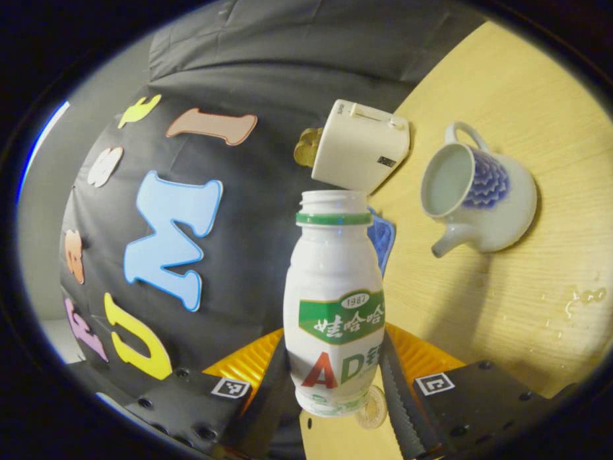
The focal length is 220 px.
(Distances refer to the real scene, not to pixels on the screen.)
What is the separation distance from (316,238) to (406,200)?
29.2cm

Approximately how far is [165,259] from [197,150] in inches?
12.91

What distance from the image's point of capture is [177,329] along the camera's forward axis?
0.43 metres

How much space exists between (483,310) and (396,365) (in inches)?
4.85

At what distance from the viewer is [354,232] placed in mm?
92

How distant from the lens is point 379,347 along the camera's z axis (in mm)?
98

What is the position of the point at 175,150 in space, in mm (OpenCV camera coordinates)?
(-379, -258, 471)

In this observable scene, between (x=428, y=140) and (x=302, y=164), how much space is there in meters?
0.29

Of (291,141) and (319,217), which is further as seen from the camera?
(291,141)

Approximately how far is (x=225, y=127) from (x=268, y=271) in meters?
0.45

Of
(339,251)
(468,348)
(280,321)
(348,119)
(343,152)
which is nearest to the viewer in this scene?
(339,251)

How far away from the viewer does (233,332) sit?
1.437ft

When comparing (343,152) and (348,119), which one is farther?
(343,152)

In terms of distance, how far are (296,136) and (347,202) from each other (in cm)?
47.3

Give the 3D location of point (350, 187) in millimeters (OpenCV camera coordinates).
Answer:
(91, -104, 430)

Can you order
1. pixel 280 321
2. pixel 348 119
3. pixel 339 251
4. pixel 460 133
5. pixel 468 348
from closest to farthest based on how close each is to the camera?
pixel 339 251 < pixel 468 348 < pixel 460 133 < pixel 348 119 < pixel 280 321

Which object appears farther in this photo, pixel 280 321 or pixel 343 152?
pixel 280 321

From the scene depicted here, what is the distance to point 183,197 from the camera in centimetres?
45.0

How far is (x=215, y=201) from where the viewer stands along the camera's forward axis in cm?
45.2

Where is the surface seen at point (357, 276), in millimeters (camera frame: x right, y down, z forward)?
(22, 23, 89)

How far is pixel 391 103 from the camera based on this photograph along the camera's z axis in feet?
1.55

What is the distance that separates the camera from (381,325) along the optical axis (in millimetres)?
96

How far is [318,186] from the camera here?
0.47m
